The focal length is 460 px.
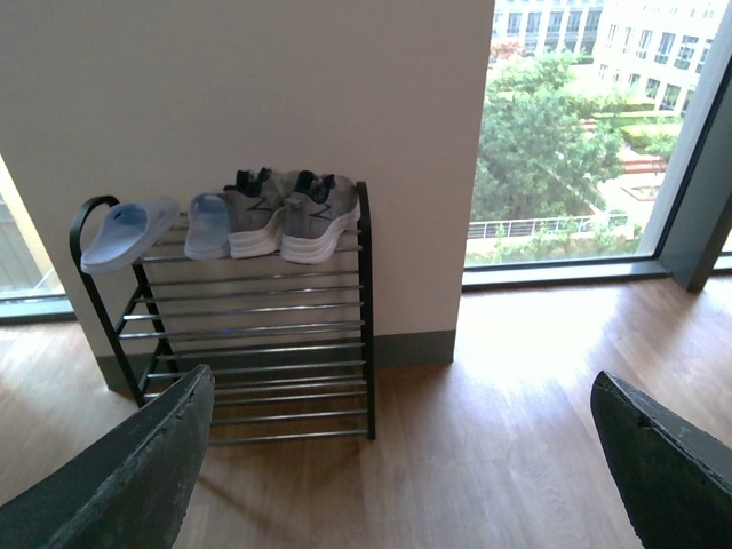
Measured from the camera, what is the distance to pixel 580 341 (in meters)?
1.260

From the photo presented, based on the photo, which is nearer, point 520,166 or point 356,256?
point 356,256

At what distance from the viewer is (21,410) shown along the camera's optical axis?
3.476 feet

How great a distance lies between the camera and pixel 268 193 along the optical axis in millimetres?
740

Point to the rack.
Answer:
(259,342)

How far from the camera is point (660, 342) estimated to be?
49.51 inches

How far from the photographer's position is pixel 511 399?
1.083 metres

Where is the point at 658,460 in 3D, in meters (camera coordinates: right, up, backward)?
(0.052, -0.032, -0.080)

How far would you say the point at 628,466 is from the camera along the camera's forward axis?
0.087m

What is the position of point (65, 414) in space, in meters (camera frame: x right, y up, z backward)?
(-0.698, -0.313, -1.047)

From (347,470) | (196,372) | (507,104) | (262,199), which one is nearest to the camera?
(196,372)

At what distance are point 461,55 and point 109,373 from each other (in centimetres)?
102.1

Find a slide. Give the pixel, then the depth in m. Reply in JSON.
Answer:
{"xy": [127, 232], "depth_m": 0.694}

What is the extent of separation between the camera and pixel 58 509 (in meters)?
0.060

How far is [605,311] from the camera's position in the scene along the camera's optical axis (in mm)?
1368

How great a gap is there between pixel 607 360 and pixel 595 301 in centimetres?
27.0

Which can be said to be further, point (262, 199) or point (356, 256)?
point (356, 256)

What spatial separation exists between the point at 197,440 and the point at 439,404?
1034mm

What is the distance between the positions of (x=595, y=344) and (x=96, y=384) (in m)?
1.312
